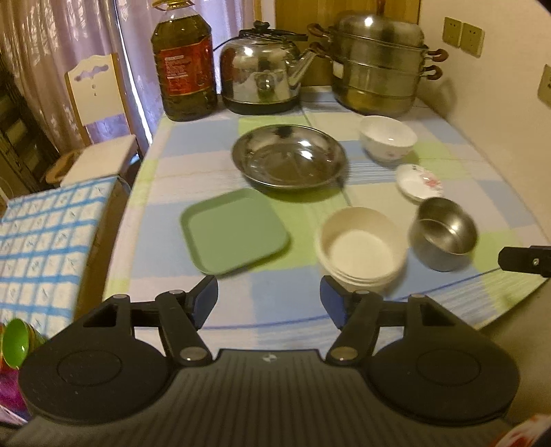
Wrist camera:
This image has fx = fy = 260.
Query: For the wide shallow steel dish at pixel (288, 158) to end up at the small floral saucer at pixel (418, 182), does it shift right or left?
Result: right
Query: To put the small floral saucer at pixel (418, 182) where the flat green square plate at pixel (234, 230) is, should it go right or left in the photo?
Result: left
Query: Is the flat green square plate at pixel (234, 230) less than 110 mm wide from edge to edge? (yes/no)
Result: no
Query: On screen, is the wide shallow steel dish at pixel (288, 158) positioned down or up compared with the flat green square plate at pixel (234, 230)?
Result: up
